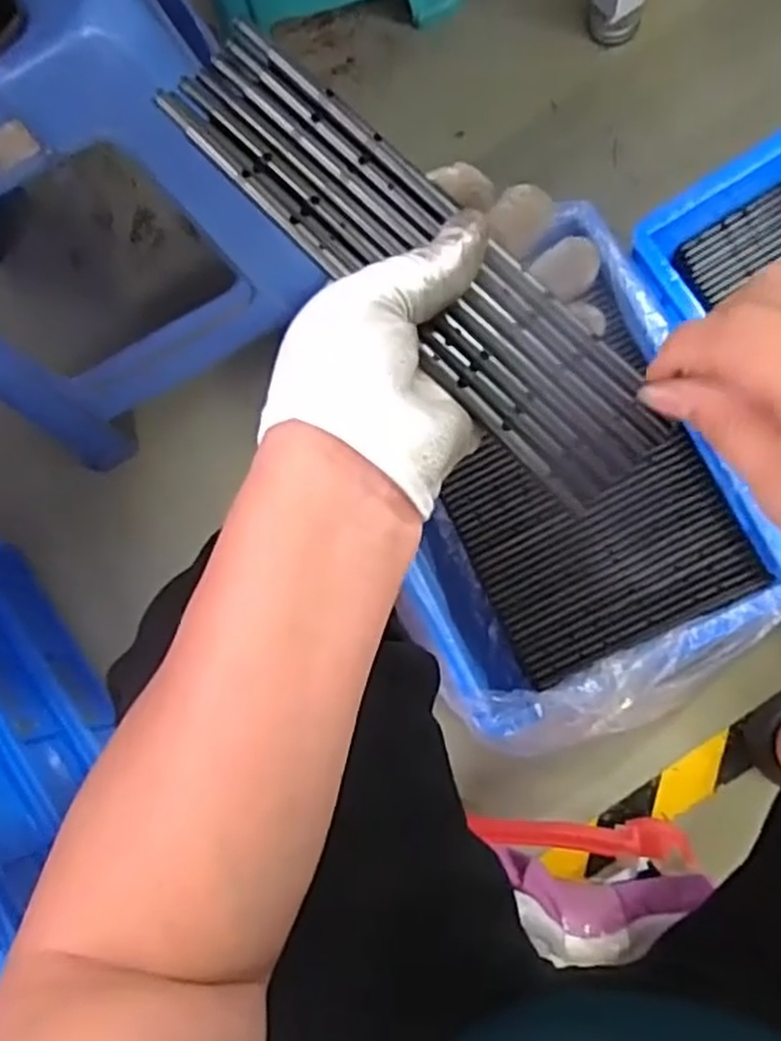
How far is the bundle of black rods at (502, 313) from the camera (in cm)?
29.8
